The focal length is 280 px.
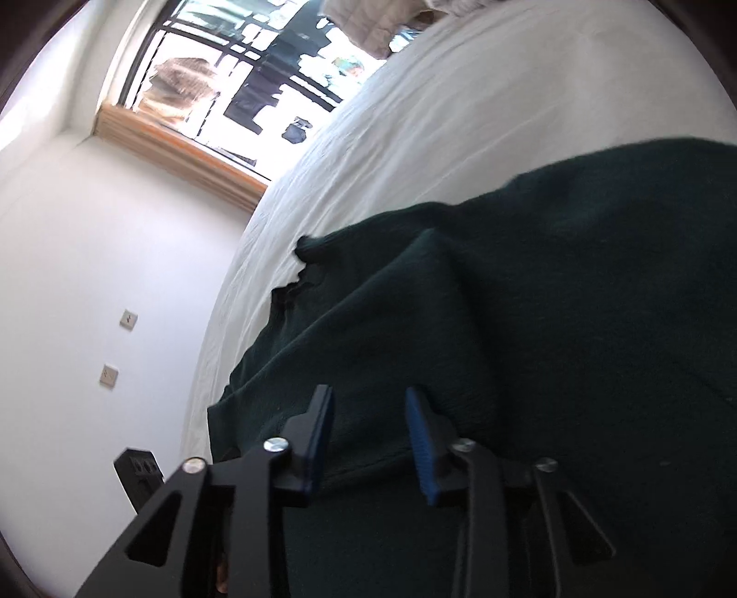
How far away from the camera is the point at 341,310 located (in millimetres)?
160

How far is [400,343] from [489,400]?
51 mm

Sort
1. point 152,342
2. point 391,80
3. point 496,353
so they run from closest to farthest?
point 496,353 < point 391,80 < point 152,342

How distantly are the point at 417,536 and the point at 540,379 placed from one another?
8.2cm

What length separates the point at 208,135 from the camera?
7.685 feet

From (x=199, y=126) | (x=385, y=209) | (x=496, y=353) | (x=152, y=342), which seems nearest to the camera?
(x=496, y=353)

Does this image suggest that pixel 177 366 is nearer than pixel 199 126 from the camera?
Yes

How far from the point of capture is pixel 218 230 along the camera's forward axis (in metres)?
1.806

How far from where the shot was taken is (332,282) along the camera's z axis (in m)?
0.205

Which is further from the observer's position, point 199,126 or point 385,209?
point 199,126

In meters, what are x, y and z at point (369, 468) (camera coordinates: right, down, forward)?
(0.001, 0.070, 0.119)

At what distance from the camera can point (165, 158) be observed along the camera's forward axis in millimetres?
1532

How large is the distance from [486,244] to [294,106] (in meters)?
3.329

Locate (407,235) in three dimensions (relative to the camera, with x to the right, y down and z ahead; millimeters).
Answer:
(23, -47, 158)

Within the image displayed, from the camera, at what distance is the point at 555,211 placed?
0.101m

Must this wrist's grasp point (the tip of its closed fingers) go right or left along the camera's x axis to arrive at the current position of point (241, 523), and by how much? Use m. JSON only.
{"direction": "left", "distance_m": 0.029}

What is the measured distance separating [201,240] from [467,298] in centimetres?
201.5

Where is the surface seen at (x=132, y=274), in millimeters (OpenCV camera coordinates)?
(-1340, -243, 1191)

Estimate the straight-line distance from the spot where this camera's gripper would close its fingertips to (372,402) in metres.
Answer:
0.005

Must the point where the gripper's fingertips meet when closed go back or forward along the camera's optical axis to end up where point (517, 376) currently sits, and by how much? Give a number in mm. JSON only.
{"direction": "back", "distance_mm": 36}

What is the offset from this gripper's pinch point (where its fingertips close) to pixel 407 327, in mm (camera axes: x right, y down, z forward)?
(17, -32, 1)

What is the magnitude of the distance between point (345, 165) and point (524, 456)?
0.406 meters

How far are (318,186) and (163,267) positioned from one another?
1491 millimetres

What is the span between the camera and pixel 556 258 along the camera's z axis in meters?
0.096

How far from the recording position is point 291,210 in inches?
20.07

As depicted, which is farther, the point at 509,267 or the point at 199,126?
the point at 199,126

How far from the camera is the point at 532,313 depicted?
9.7cm
